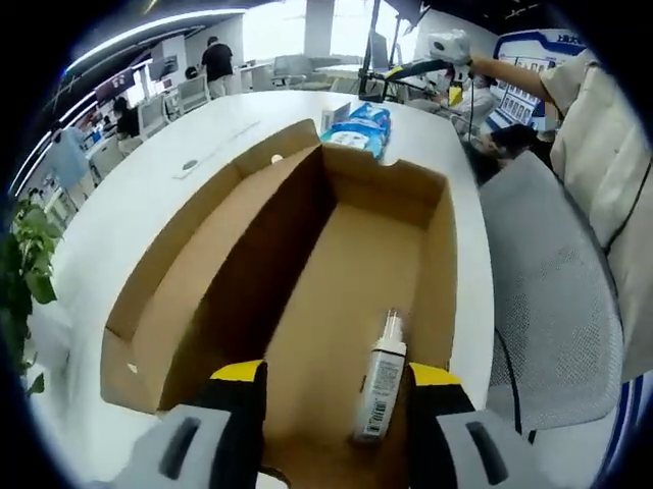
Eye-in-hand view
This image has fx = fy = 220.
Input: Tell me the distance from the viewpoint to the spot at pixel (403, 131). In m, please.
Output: 0.469 m.
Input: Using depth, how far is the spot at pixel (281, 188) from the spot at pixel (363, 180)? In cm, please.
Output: 11.1 cm.
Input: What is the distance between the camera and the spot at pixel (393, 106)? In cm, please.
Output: 62.1 cm.
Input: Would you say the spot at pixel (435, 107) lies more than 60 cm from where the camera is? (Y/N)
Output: Y.
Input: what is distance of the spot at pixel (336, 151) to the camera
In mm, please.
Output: 218 mm.
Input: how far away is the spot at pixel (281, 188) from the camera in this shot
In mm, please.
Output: 174 mm.
